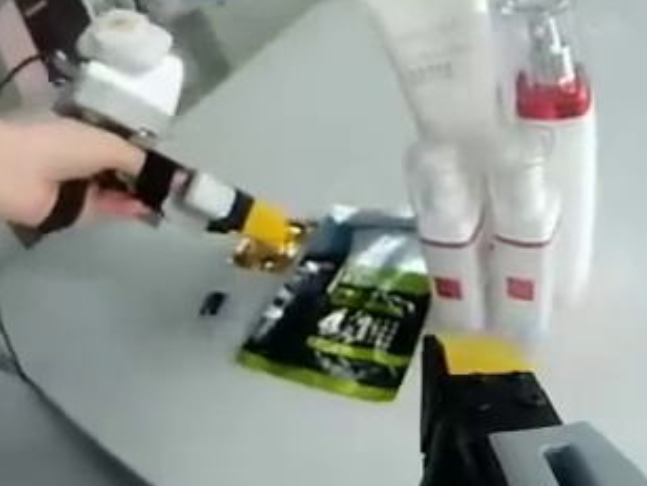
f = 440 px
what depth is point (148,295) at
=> roughly 38.8 cm
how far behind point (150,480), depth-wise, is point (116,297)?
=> roughly 16.6 cm
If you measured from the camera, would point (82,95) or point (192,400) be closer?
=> point (82,95)
